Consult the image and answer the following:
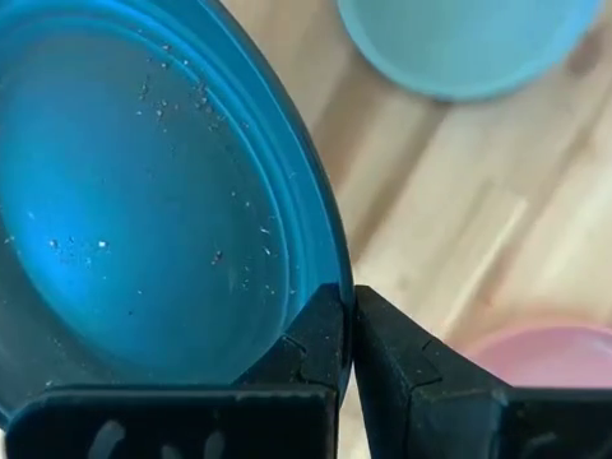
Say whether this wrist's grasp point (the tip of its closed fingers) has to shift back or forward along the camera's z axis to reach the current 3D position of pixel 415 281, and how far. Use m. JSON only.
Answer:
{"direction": "forward", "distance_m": 0.222}

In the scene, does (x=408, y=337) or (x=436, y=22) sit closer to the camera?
(x=408, y=337)

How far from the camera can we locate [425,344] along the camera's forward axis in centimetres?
7.1

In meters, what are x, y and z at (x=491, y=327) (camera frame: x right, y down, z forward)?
(0.148, 0.078, 0.325)

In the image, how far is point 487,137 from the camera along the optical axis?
1.028 feet

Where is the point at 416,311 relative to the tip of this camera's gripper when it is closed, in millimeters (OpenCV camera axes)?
(78, 47, 224)

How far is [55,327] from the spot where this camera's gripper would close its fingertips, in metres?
0.13

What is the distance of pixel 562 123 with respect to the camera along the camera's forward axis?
0.999 feet

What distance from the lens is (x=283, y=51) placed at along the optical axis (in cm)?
33.1

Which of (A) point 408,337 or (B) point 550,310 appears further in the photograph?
(B) point 550,310

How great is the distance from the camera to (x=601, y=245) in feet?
1.01

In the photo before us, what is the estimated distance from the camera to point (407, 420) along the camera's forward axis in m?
0.06

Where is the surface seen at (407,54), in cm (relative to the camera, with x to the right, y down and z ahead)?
(7.7, -13.3, 31.3)

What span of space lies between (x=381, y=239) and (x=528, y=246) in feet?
0.37

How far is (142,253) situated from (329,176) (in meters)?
0.21

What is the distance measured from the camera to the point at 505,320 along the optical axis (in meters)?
0.32

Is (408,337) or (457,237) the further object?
(457,237)

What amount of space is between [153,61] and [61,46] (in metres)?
0.04

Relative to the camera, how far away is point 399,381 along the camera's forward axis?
64 millimetres

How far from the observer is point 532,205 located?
31.3 centimetres

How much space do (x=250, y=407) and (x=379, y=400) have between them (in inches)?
1.90

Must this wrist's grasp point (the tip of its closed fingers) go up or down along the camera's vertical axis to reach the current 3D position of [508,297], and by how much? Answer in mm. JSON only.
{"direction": "down", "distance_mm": 34}

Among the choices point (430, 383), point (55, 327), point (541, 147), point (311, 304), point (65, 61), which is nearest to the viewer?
point (430, 383)

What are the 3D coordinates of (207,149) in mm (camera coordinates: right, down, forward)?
(-30, -24, 126)

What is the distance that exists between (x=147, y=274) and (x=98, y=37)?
3.09 inches

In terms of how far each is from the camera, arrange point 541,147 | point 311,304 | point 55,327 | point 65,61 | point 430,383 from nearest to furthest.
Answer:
point 430,383, point 311,304, point 65,61, point 55,327, point 541,147

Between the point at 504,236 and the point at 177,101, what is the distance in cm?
27.7
